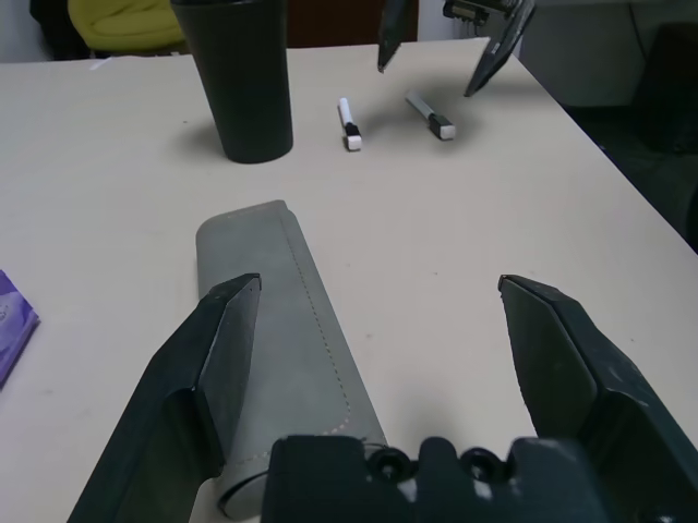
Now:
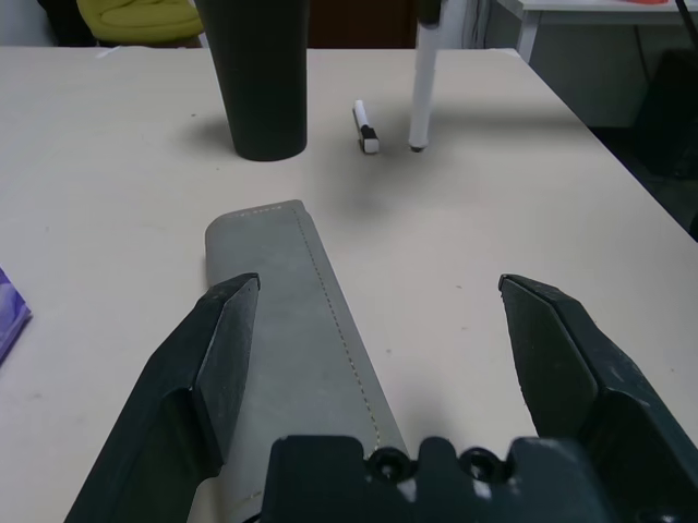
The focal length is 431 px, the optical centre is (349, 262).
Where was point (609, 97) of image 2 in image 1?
[605, 76]
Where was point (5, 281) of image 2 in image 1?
[13, 289]
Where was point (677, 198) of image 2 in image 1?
[678, 174]
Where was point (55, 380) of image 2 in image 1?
[62, 379]
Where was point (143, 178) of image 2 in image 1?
[137, 186]
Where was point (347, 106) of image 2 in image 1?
[332, 104]
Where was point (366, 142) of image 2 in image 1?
[350, 139]
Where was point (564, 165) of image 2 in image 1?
[542, 150]
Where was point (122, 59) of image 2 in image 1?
[114, 69]
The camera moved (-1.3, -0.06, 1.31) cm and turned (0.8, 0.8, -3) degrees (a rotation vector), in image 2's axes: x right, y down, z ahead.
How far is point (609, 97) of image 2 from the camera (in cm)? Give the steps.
Same point in image 1: (605, 76)
Lens distortion: small
Without the rotation = (605, 76) rotated by (-0.8, -0.8, 3) degrees = (605, 98)
Parallax in x = 605 - 609 = -4 px, too small to triangulate
Estimated depth ≈ 198.8 cm
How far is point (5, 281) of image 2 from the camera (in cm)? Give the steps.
Same point in image 1: (13, 289)
Lens distortion: small
Without the rotation = (13, 289) rotated by (-0.8, -0.8, 3) degrees = (2, 277)
Parallax in y = 277 - 281 = -4 px, too small to triangulate
Estimated depth ≈ 19.1 cm
